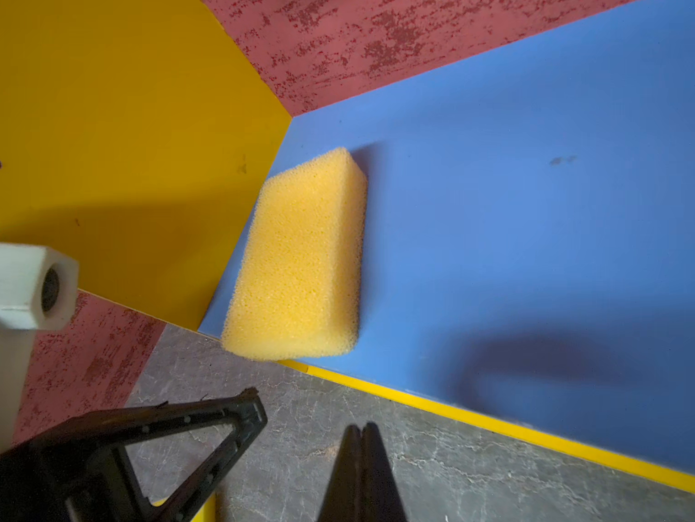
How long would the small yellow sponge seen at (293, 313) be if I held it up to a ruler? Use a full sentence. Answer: Tip to tip, the small yellow sponge seen at (293, 313) measures about 111 mm.
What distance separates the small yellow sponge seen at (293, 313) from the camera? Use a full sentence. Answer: Along the camera's viewing axis, the small yellow sponge seen at (293, 313) is 150 mm out.
